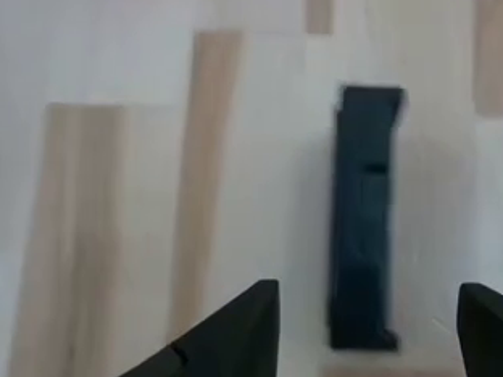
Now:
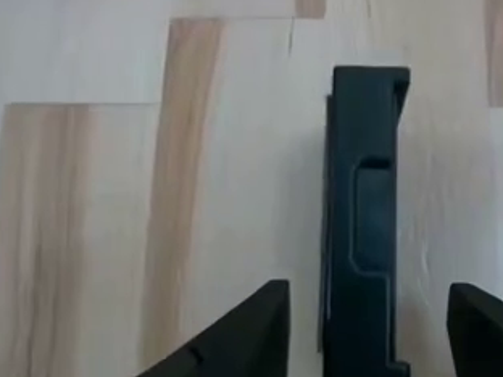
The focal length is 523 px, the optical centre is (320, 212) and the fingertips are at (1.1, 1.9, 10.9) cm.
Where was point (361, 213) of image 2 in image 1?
[365, 210]
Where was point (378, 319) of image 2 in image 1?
[374, 298]
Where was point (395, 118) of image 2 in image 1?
[391, 131]
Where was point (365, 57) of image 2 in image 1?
[367, 70]
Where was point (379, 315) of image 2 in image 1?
[375, 295]
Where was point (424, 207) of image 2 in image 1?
[417, 202]
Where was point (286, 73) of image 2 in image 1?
[296, 82]
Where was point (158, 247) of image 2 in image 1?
[185, 235]
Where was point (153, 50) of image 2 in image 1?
[179, 59]
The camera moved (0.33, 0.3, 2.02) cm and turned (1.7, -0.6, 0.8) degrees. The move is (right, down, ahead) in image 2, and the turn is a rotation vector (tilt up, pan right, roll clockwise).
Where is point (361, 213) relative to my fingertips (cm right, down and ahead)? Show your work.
Same point in image 1: (365, 210)
Lens distortion: small
With the camera's turn undone = (365, 210) rotated by (-1.7, 0.6, -0.8) degrees = (371, 225)
Parallax in y = 225 − 213 = 12 px
Pixels from centre = 225 − 212 = 13 px
Depth = (focal length × move down − pixels from centre × move ahead) ÷ parallax = (523 × 0.3 − 13 × 2.02) ÷ 12 = (156.9 − 26.26) ÷ 12 = 130.64 ÷ 12 = 10.9 cm
Right of the camera = (x − centre x) × depth ÷ focal length = (361 − 320) × 10.9 ÷ 523 = 0.9 cm
Down from the camera = (y − centre y) × depth ÷ focal length = (213 − 212) × 10.9 ÷ 523 = 0.0 cm
From the fingertips = (right, down, depth) − fingertips = (0.9, 0.0, 10.9) − (1.1, 1.9, 10.9) = (-0.2, -1.9, 0.0) cm
Between the fingers? maybe
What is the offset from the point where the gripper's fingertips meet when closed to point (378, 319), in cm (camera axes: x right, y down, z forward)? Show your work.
Same point in image 1: (374, 298)
Lens distortion: small
With the camera's turn undone = (374, 298) rotated by (-1.7, 0.6, -0.8) degrees = (381, 313)
Parallax in y = 313 − 319 = -6 px, too small to triangulate
Estimated depth ≈ 9.6 cm
Right of the camera = (x − centre x) × depth ÷ focal length = (378 − 320) × 9.6 ÷ 523 = 1.1 cm
Down from the camera = (y − centre y) × depth ÷ focal length = (319 − 212) × 9.6 ÷ 523 = 2.0 cm
From the fingertips = (right, down, depth) − fingertips = (1.1, 2.0, 9.6) − (1.1, 1.9, 10.9) = (0.0, 0.1, -1.3) cm
Between the fingers? yes
